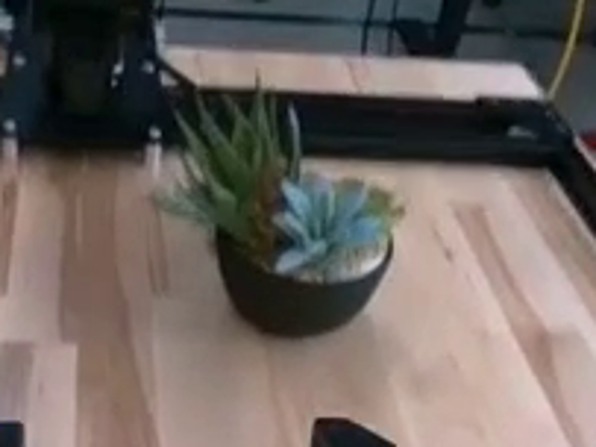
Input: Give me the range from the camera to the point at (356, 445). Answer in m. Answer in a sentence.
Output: The range from the camera to the point at (356, 445) is 0.099 metres.
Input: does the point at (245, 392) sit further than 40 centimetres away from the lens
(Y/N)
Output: Y
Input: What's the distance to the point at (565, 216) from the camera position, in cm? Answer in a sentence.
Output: In camera coordinates, the point at (565, 216) has a depth of 75.0 centimetres.
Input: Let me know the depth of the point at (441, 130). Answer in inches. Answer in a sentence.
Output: The point at (441, 130) sits 30.8 inches from the camera.
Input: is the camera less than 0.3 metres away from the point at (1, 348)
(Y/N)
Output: N
